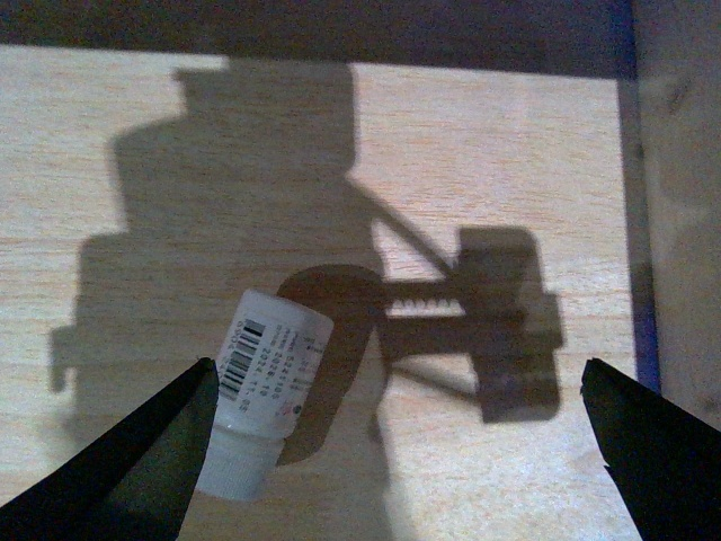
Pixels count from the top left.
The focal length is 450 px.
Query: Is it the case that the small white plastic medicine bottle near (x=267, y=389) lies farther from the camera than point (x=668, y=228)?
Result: no
